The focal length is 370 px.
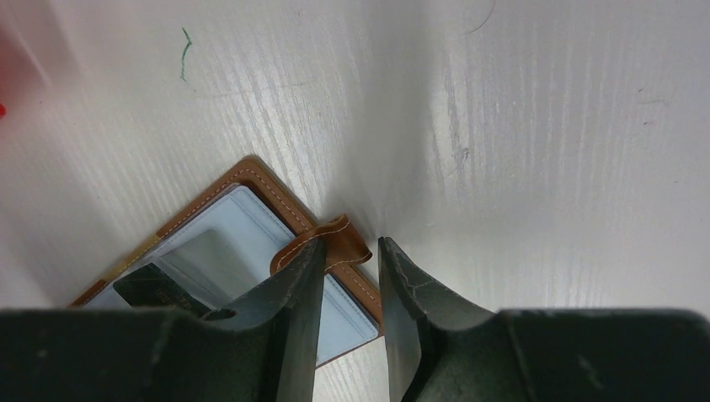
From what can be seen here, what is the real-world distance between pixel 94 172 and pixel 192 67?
66 millimetres

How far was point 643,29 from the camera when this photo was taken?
11.2cm

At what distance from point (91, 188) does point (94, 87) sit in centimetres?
4.5

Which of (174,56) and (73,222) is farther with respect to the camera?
(73,222)

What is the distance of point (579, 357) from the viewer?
0.03 metres

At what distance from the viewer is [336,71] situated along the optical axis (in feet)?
0.41

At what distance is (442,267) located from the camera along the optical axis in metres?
0.16

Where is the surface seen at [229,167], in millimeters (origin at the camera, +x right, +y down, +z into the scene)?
(-50, -13, 144)

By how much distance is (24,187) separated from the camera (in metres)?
0.15

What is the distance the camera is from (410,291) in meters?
0.09

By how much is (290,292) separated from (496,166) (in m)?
0.09

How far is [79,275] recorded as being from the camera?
0.17 metres

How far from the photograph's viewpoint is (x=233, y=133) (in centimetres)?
13.7

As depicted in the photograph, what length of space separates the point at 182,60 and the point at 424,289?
0.11 m

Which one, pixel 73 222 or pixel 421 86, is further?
pixel 73 222

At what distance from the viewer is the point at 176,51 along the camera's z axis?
0.411 feet

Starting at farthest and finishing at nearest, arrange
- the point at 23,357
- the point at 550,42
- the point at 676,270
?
the point at 676,270
the point at 550,42
the point at 23,357

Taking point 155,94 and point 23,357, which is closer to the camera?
point 23,357

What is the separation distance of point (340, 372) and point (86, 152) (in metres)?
0.16

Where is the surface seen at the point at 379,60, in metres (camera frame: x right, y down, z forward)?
(0.008, -0.047, 0.122)

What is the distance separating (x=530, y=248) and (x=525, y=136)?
0.05 m

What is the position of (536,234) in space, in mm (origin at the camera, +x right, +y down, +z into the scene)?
(74, 14, 148)

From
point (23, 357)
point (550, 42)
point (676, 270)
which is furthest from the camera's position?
point (676, 270)
